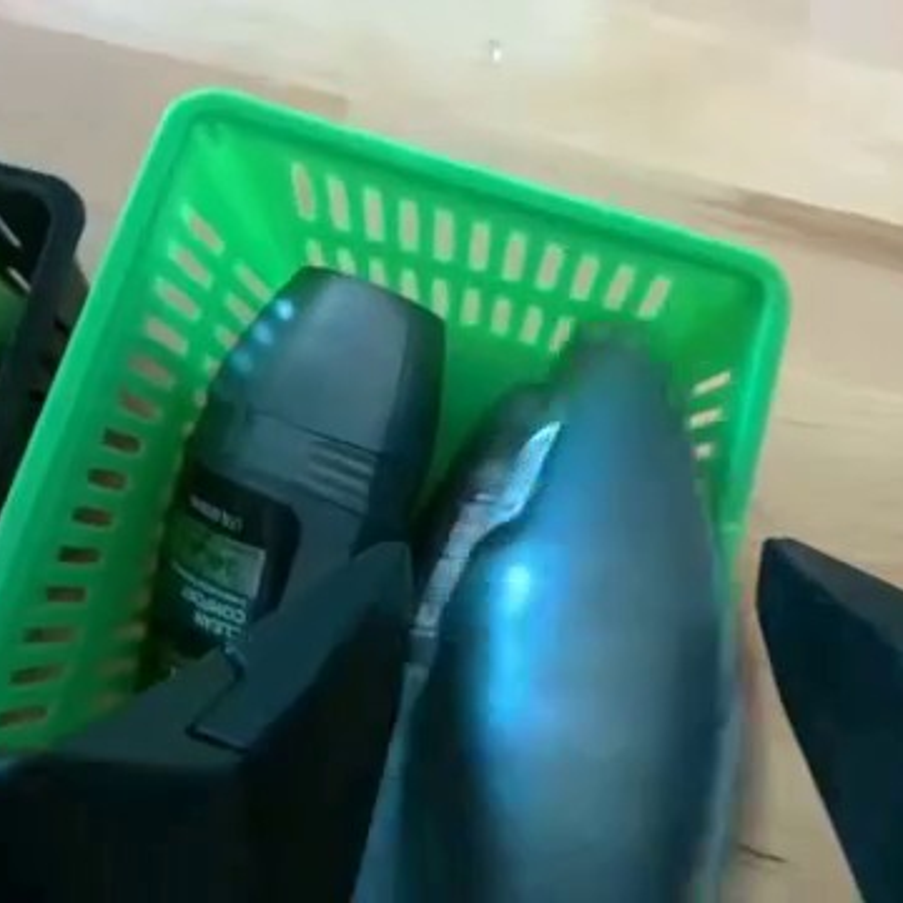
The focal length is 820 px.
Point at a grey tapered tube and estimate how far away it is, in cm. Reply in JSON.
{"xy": [568, 628], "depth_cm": 10.5}
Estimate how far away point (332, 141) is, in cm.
14.0
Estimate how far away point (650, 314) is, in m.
0.159
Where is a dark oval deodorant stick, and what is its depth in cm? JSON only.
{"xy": [292, 465], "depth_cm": 14.4}
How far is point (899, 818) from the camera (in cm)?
7.6
